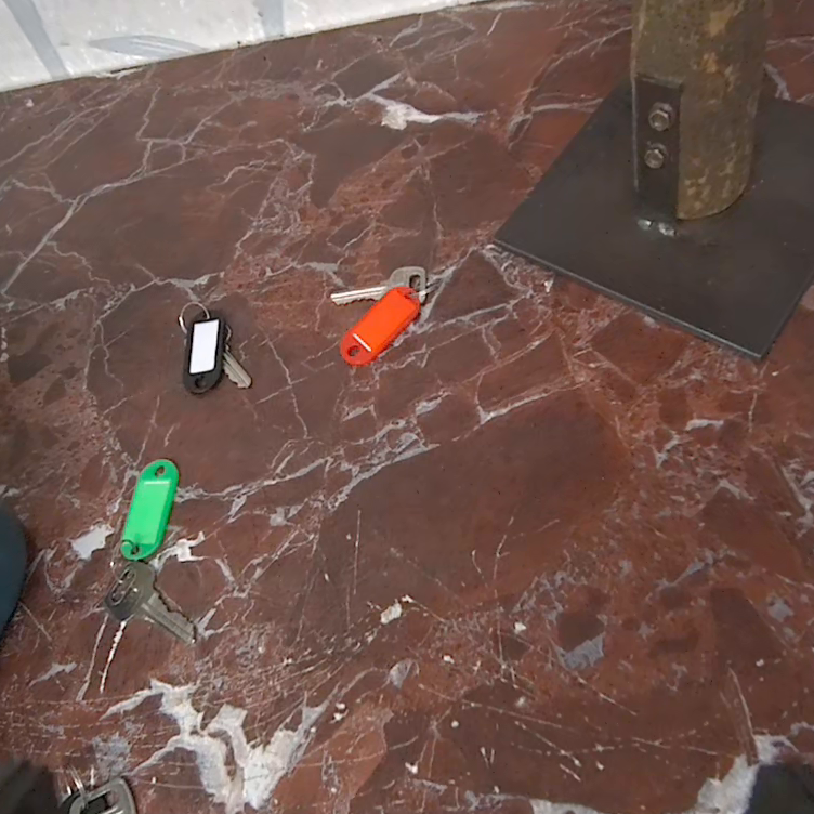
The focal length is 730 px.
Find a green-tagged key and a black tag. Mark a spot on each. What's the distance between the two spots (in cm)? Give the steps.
Green-tagged key: at (145, 528), depth ≈ 34.7 cm
Black tag: at (210, 330), depth ≈ 40.0 cm
Gap in the image plane ≈ 9.2 cm
Depth gap = 40.0 − 34.7 = 5.3 cm
Distance = √(gap in the image plane² + depth gap²) = √(9.2² + 5.3²) = 10.6 cm
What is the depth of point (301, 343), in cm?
38.7
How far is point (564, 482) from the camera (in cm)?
31.0
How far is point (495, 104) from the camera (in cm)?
44.8
